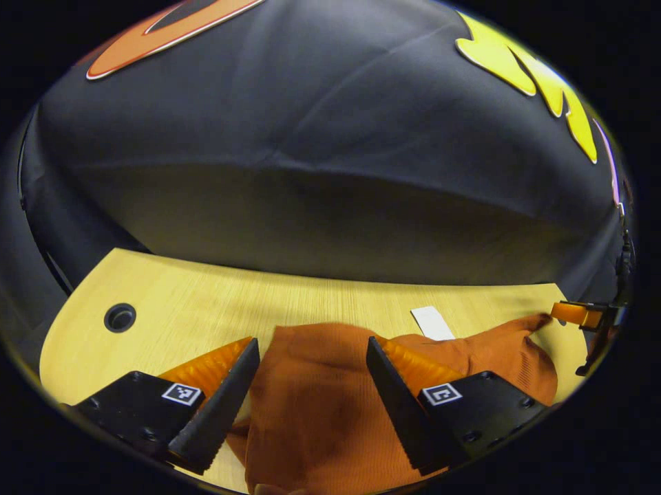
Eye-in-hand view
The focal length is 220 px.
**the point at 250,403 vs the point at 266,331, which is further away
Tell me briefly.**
The point at 266,331, by depth.

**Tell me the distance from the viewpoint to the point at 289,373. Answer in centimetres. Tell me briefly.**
Approximately 17.6 centimeters.

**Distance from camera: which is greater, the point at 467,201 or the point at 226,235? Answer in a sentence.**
The point at 226,235 lies farther out.

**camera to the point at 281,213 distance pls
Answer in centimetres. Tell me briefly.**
Close to 20.7 centimeters.

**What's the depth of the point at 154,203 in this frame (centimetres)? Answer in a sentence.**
The depth is 19.1 centimeters.

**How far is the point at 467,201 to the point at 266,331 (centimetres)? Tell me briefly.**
roughly 26.2 centimeters

